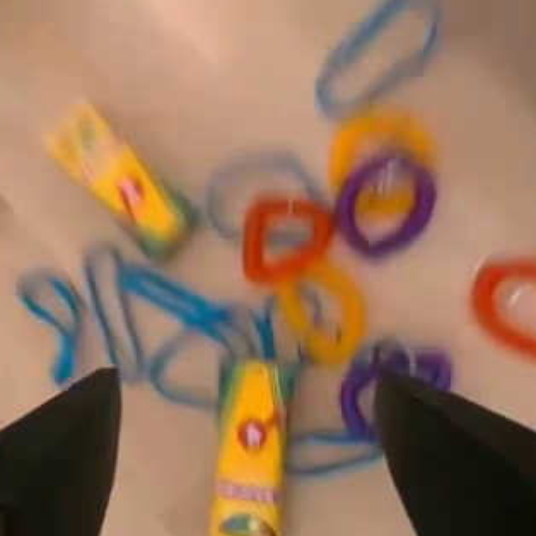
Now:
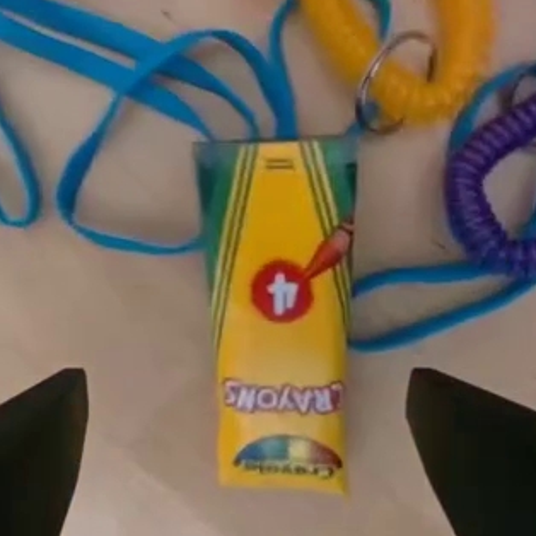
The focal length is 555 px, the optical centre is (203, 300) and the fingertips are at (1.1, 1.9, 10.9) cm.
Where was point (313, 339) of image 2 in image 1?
[265, 463]
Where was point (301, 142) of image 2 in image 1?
[268, 363]
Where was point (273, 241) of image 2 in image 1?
[251, 407]
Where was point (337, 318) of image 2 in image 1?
[278, 453]
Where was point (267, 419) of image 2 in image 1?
[239, 504]
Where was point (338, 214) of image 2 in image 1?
[279, 400]
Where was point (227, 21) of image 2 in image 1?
[246, 300]
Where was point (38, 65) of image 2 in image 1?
[152, 307]
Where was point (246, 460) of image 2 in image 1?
[226, 527]
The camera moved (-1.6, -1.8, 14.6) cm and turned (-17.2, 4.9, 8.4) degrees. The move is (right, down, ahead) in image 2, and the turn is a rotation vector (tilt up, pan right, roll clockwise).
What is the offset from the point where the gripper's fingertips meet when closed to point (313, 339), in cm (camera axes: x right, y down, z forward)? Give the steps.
In image 1: (265, 463)
Lens distortion: small
With the camera's turn undone = (265, 463) rotated by (17.2, -4.9, -8.4) degrees = (226, 285)
Parallax in x = 226 - 313 = -87 px
Pixels from centre = 226 - 203 = 23 px
Depth = (focal length * move right - pixels from centre * move ahead) / parallax = (555 * (-1.6) - 23 * 14.6) / (-87) = (-888 - 335.8) / (-87) = -1223.8 / (-87) = 14.1 cm
Right of the camera = (x - centre x) * depth / focal length = (313 - 203) * 14.1 / 555 = 2.8 cm
Down from the camera = (y - centre y) * depth / focal length = (339 - 300) * 14.1 / 555 = 1.0 cm
From the fingertips = (right, down, depth) - fingertips = (2.8, 1.0, 14.1) - (1.1, 1.9, 10.9) = (1.7, -0.9, 3.2) cm
Between the fingers? no
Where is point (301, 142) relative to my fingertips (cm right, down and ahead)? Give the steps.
In image 1: (268, 363)
Lens distortion: small
With the camera's turn undone = (268, 363) rotated by (17.2, -4.9, -8.4) degrees = (217, 189)
Parallax in x = 217 - 301 = -84 px
Pixels from centre = 217 - 203 = 14 px
Depth = (focal length * move right - pixels from centre * move ahead) / parallax = (555 * (-1.6) - 14 * 14.6) / (-84) = (-888 - 204.4) / (-84) = -1092.4 / (-84) = 13.0 cm
Right of the camera = (x - centre x) * depth / focal length = (301 - 203) * 13.0 / 555 = 2.3 cm
Down from the camera = (y - centre y) * depth / focal length = (142 - 300) * 13.0 / 555 = -3.7 cm
From the fingertips = (right, down, depth) - fingertips = (2.3, -3.7, 13.0) - (1.1, 1.9, 10.9) = (1.2, -5.6, 2.1) cm
Between the fingers? no
